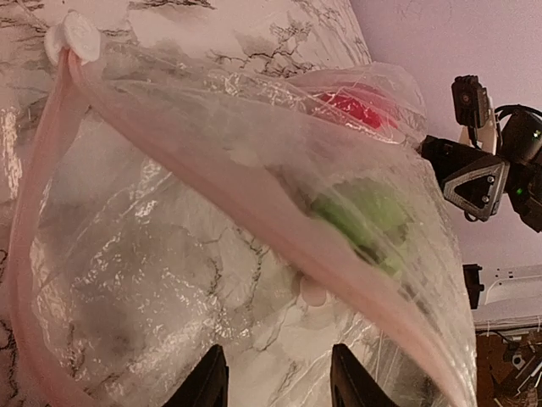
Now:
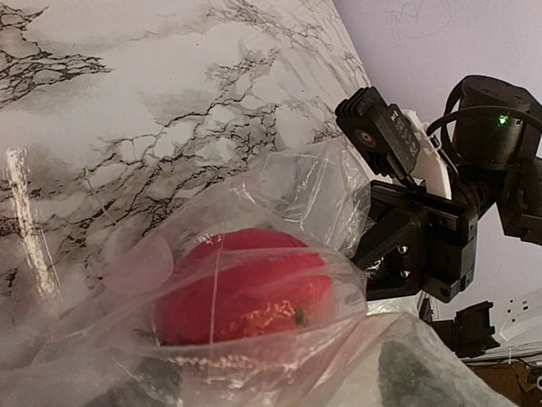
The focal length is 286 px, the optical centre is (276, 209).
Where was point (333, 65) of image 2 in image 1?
[347, 45]
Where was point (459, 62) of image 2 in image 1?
[455, 56]
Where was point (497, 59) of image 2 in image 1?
[489, 57]
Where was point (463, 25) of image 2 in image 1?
[462, 24]
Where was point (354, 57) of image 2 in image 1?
[362, 42]
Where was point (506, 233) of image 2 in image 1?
moved
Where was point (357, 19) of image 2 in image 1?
[367, 10]
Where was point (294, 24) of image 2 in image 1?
[320, 6]
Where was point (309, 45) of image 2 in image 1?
[331, 25]
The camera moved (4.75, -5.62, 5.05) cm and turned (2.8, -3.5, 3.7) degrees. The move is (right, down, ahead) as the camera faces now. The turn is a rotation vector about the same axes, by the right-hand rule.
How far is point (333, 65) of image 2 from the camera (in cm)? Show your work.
In image 1: (347, 45)
Lens distortion: too large to triangulate
Estimated depth ≈ 39.2 cm
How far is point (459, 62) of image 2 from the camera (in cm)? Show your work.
In image 1: (455, 56)
Lens distortion: too large to triangulate
Estimated depth ≈ 46.7 cm
